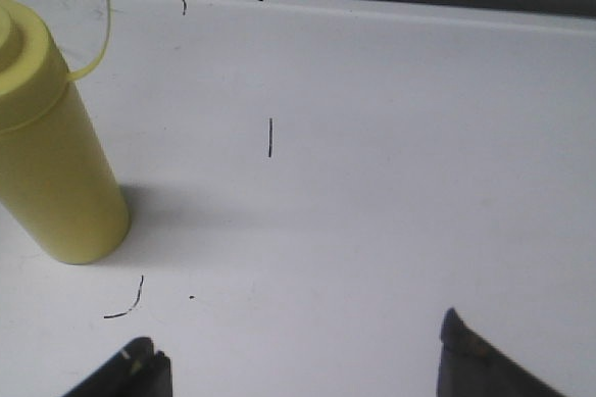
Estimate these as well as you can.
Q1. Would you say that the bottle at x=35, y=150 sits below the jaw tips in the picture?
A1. No.

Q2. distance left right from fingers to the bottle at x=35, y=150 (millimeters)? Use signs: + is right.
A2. -121

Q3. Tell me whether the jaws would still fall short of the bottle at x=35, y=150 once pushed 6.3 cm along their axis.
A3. Yes.

